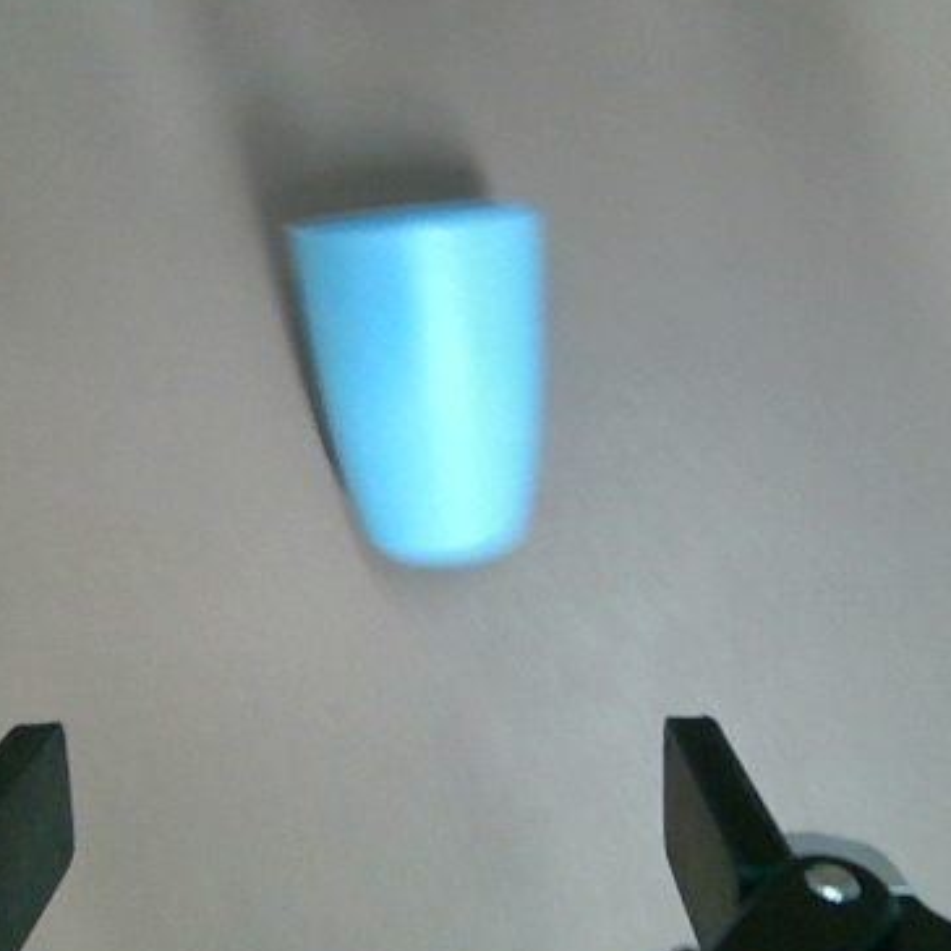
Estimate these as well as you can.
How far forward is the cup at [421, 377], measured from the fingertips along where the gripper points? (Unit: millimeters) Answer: 146
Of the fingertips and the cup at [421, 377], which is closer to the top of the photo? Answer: the cup at [421, 377]
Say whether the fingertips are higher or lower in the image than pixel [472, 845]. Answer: higher
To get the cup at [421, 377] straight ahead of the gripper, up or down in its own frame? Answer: up
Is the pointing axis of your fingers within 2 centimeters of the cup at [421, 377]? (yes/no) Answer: no
